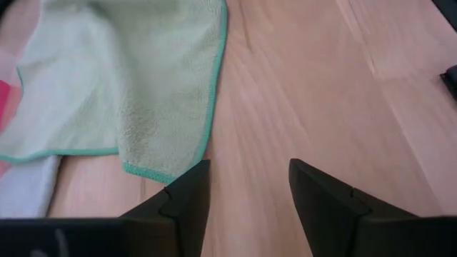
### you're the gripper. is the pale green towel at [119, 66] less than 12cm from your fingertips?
No

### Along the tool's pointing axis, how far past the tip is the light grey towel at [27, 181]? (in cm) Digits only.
12.7

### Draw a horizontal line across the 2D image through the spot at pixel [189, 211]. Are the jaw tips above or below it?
Above

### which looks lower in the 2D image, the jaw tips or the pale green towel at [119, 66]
The jaw tips

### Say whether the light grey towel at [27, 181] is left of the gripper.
Yes

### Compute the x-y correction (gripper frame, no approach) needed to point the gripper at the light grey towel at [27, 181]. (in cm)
24.1 to the left, 8.8 down

